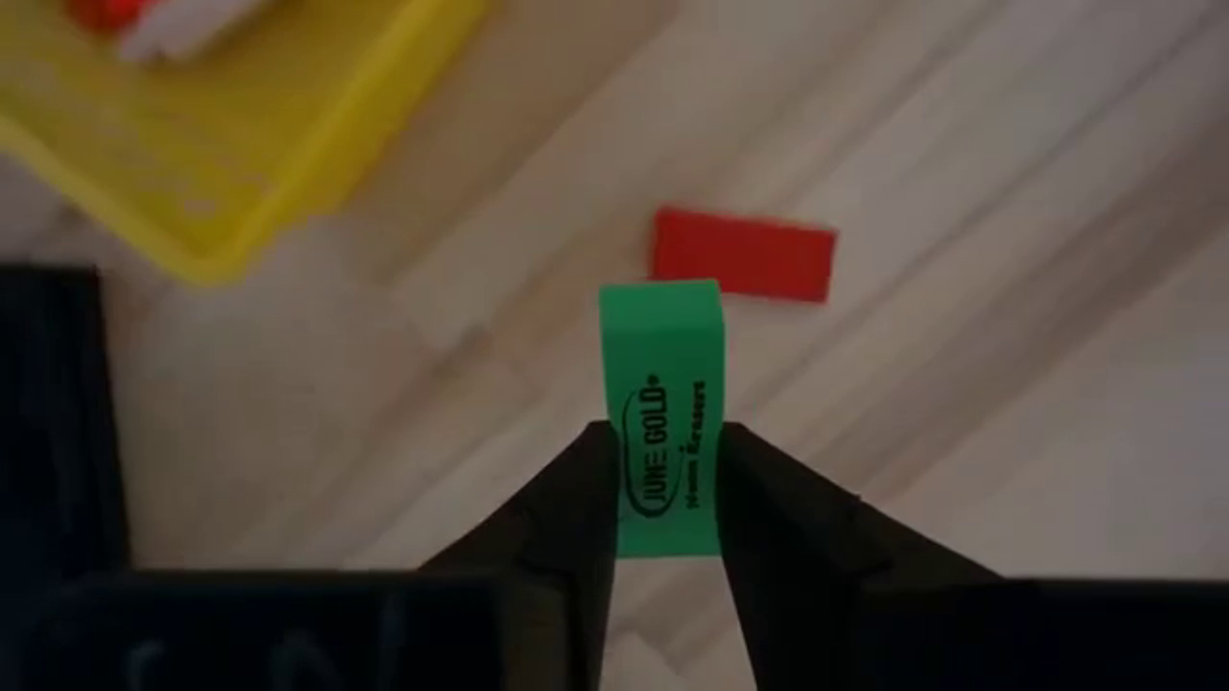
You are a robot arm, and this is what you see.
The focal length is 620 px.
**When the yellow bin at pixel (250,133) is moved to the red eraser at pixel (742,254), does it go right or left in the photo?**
right

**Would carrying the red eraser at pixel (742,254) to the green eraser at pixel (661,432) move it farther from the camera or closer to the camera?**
closer

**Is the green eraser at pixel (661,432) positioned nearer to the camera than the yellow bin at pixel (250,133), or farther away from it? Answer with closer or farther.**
closer

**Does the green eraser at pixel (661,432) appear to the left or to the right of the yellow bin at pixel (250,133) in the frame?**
right

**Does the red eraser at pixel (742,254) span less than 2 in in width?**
yes

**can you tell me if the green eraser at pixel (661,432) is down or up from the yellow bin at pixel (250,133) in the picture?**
down

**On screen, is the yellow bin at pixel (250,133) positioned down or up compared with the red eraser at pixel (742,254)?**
up

